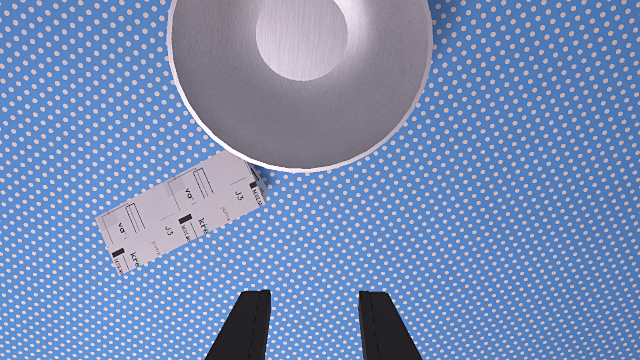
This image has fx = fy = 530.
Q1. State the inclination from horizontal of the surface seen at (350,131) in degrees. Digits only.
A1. 60

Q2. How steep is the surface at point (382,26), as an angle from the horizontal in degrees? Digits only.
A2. 41

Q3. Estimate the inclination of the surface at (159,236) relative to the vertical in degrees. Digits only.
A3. 61

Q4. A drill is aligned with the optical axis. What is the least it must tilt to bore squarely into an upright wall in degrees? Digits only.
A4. 64

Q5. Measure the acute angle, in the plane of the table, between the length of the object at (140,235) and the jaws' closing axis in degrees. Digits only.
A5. 29

